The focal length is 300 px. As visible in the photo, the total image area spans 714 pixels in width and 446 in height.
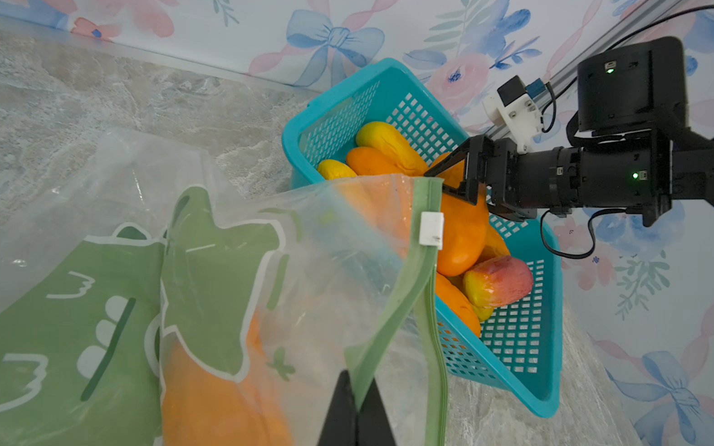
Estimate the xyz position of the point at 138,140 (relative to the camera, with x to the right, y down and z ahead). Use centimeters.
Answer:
(-20.9, -7.4, 28.8)

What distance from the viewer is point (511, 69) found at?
0.58m

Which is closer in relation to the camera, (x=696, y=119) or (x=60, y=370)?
(x=60, y=370)

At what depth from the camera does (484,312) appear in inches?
13.65

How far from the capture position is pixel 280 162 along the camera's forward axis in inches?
14.49

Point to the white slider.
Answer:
(431,229)

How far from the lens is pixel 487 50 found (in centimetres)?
52.0

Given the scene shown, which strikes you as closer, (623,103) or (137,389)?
(137,389)

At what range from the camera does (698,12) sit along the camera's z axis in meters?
0.49

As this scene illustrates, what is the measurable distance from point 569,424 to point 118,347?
1.883ft

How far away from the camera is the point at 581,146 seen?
277mm

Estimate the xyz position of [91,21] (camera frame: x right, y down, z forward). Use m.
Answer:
(-0.276, -0.197, 0.309)

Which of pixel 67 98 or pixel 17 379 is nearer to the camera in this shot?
pixel 17 379

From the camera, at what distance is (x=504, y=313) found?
41.1 cm

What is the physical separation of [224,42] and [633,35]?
70.2cm

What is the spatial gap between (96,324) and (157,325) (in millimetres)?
37

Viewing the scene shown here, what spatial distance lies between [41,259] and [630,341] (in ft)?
2.82

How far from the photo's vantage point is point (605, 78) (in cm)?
24.3

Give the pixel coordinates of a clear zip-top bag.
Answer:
[258, 262]
